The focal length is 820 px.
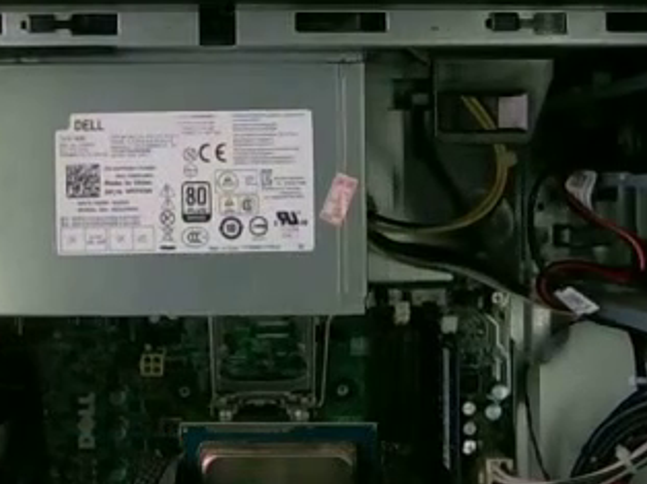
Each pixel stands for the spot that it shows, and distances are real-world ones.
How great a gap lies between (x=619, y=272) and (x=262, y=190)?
16.9cm

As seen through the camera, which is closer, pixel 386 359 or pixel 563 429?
pixel 386 359

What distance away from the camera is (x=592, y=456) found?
36.4cm

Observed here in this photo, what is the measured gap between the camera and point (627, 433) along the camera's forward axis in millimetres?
355

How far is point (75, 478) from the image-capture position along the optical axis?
38.6cm

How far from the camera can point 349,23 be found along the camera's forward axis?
0.24m

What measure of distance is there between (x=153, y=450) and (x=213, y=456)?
0.25m

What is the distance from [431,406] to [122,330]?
0.15 metres

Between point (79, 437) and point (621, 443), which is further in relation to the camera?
point (79, 437)

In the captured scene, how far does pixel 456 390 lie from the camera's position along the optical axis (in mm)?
377

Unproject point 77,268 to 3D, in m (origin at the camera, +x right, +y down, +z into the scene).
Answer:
(-0.075, 0.008, 0.242)

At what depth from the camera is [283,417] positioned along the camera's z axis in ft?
1.28

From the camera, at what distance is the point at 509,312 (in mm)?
409

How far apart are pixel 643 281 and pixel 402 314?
102mm

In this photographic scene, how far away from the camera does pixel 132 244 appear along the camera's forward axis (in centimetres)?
24.3

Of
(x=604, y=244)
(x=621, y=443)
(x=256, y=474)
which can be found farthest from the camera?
(x=604, y=244)

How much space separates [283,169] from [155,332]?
0.17 m

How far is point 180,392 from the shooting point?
390mm

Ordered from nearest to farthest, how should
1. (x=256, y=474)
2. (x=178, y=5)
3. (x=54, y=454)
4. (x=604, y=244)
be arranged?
(x=256, y=474)
(x=178, y=5)
(x=54, y=454)
(x=604, y=244)

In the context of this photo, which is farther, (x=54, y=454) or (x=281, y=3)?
(x=54, y=454)

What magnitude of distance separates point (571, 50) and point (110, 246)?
0.499 feet

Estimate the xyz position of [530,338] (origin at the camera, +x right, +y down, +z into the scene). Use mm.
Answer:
(99, 46, 415)

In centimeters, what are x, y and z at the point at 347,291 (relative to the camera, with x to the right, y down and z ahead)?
(0.7, 1.5, 25.2)
